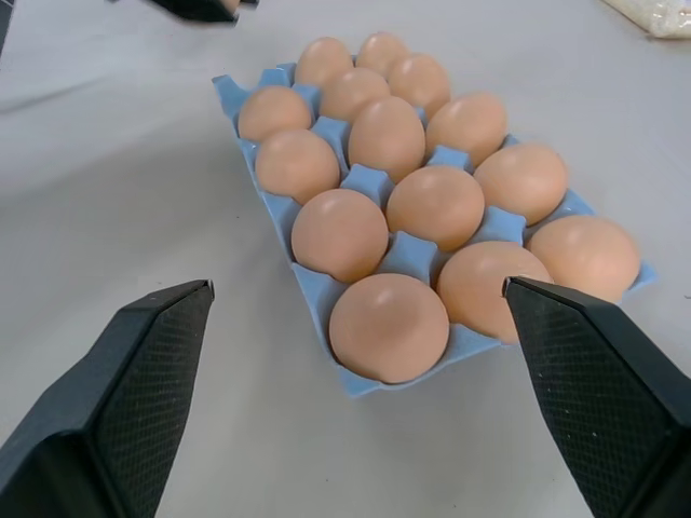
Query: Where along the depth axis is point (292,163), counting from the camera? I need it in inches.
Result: 8.1 in
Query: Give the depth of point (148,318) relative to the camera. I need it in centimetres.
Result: 7.2 cm
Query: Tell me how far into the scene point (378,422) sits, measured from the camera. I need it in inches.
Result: 6.3 in
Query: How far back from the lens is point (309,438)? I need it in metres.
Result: 0.157 m
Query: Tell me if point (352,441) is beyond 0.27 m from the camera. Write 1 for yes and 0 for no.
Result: 0
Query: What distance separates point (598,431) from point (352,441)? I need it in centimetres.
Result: 10.3 cm
